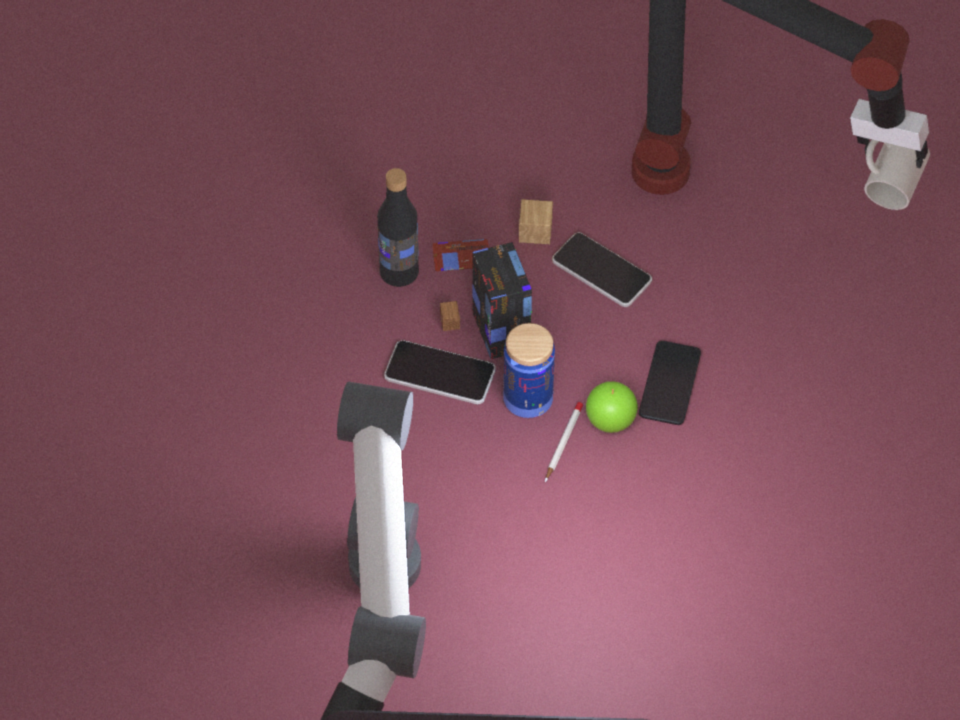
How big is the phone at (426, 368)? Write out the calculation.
Real size ≈ 15.5 cm
Edges: (390, 359), (489, 384)
Size in the image = √((489 - 390)² + (384 - 359)²) = 102 px
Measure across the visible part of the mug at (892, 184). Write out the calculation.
Real size ≈ 9.9 cm
Edges: (888, 208), (899, 146)
Size in the image = √((899 - 888)² + (208 - 146)²) = 63 px
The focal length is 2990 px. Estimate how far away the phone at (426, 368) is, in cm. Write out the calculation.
Distance from the camera = focal length · real size / size in the image = 2990 · 15.5 / 102 = 454.4 cm
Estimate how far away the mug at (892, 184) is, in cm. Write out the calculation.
Distance from the camera = focal length · real size / size in the image = 2990 · 9.9 / 63 = 469.9 cm
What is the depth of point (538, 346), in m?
4.31
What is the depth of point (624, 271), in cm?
456.1
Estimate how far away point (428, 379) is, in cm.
444.5
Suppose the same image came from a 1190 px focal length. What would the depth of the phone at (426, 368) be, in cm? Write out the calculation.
Distance from the camera = focal length · real size / size in the image = 1190 · 15.5 / 102 = 180.8 cm
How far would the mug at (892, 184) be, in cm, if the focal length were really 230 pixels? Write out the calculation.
Distance from the camera = focal length · real size / size in the image = 230 · 9.9 / 63 = 36.1 cm
